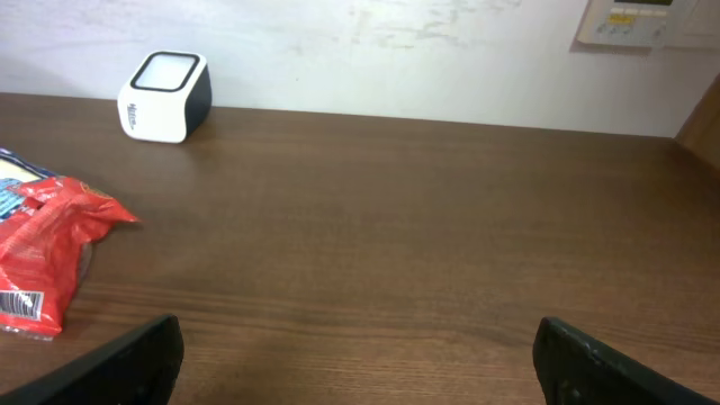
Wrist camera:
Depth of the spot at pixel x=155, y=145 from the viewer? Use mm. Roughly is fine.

Roughly 485 mm.

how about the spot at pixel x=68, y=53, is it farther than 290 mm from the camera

Yes.

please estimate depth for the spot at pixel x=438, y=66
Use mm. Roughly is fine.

Roughly 568 mm.

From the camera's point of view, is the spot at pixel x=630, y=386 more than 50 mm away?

Yes.

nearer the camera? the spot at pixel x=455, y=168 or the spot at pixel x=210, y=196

The spot at pixel x=210, y=196.

